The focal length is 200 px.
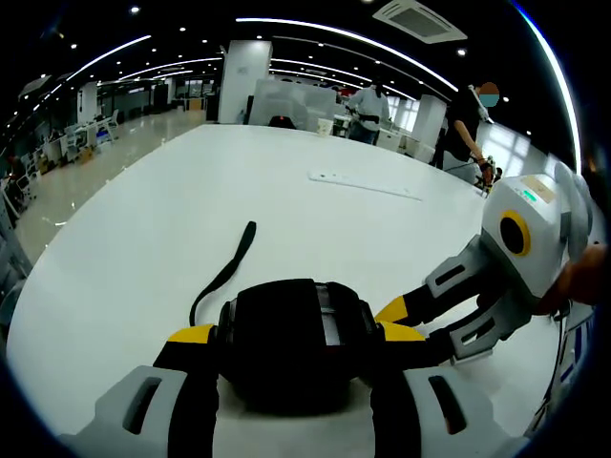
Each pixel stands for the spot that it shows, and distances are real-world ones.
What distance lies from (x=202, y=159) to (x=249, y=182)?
0.611 ft

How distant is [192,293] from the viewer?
0.167 meters

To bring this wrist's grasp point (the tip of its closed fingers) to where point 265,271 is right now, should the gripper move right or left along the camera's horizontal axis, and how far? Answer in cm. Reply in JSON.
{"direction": "left", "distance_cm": 4.1}

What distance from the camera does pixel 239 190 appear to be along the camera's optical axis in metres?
0.332

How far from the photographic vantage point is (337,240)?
0.267 m

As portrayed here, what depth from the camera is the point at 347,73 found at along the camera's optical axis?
4.434 m

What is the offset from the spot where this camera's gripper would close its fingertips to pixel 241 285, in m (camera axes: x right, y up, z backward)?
(-0.062, 0.008, -0.071)

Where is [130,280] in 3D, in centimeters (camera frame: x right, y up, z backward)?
(-18.6, -5.0, -15.6)

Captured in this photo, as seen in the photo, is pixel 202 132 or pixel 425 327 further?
pixel 202 132

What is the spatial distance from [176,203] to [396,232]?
1.191 feet

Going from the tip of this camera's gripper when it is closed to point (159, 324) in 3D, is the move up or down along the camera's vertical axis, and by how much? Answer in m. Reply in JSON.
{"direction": "down", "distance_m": 0.022}

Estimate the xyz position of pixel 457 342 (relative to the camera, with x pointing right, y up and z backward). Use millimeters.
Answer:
(107, -74, -92)

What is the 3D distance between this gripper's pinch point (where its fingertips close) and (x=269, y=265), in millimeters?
108

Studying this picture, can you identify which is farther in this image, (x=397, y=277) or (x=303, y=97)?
(x=303, y=97)

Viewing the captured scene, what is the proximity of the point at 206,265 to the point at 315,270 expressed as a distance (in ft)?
0.389

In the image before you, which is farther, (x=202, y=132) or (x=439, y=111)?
(x=439, y=111)

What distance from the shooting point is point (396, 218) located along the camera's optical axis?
35.1 cm

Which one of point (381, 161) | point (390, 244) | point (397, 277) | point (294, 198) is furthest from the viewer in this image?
point (381, 161)

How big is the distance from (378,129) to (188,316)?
2833 millimetres

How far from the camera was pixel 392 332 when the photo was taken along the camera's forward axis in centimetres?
8.6

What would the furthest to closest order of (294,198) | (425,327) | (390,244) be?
(294,198) > (390,244) > (425,327)

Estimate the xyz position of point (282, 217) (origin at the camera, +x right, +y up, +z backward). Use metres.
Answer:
(-0.028, 0.024, -0.289)

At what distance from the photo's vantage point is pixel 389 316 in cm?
14.1

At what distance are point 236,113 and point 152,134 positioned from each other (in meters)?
1.859

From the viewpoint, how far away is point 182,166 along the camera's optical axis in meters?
0.394

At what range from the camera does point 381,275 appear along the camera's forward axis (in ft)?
0.748

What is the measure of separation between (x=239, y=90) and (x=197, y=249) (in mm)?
4451
